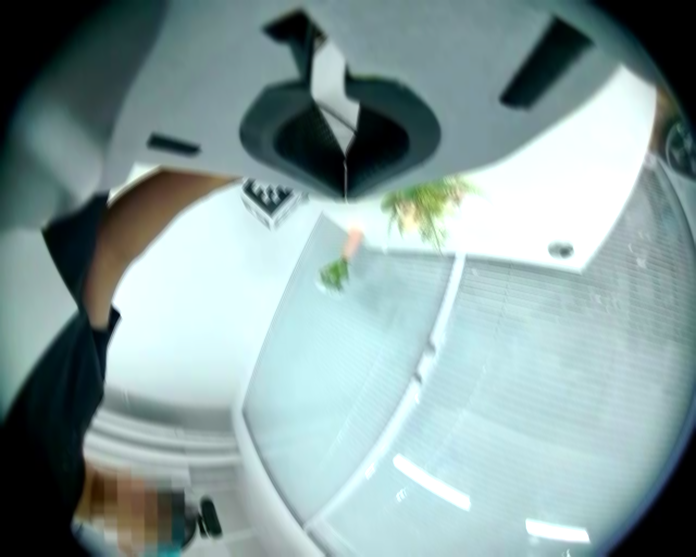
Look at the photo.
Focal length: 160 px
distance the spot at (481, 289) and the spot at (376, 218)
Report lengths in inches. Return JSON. {"estimate_in": 16.0}
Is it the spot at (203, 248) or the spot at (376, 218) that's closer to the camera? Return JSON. {"estimate": "spot at (376, 218)"}
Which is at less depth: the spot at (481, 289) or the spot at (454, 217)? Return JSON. {"estimate": "spot at (454, 217)"}
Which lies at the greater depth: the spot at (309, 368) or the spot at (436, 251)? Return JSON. {"estimate": "spot at (309, 368)"}
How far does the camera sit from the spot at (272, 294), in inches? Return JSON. {"estimate_in": 49.1}
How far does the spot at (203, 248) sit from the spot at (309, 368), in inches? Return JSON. {"estimate_in": 41.9}
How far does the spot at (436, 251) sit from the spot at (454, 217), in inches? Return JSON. {"estimate_in": 8.0}
